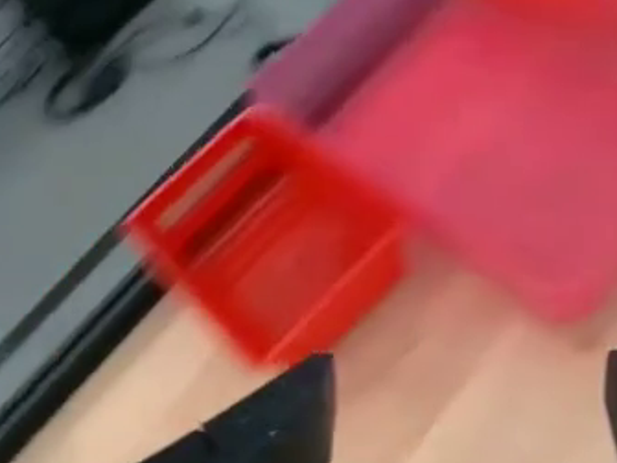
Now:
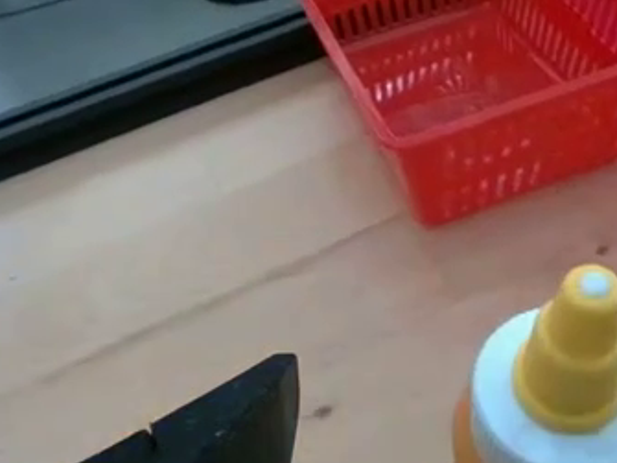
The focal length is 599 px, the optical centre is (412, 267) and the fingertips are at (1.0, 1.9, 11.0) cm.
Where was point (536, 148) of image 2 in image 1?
[349, 307]
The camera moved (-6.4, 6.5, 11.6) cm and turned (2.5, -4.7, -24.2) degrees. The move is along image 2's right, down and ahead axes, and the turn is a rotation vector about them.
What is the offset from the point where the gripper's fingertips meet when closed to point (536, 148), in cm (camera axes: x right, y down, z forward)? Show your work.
Same point in image 1: (349, 307)
Lens distortion: small
Corrected for the turn = (349, 307) rotated by (-2.5, 4.7, 24.2) degrees = (381, 313)
Disparity in y = 313 - 148 = 165 px
Pixels from centre = 313 - 267 = 46 px
Depth = (focal length · move down - pixels from centre · move ahead) / disparity = (599 · 6.5 - 46 · 11.6) / 165 = (3893.5 - 533.6) / 165 = 3359.9 / 165 = 20.4 cm
Right of the camera = (x - centre x) · depth / focal length = (536 - 412) · 20.4 / 599 = 4.2 cm
Down from the camera = (y - centre y) · depth / focal length = (148 - 267) · 20.4 / 599 = -4.1 cm
From the fingertips = (right, down, depth) - fingertips = (4.2, -4.1, 20.4) - (1.0, 1.9, 11.0) = (3.2, -6.0, 9.4) cm
Would closing now pinch that exact spot? no
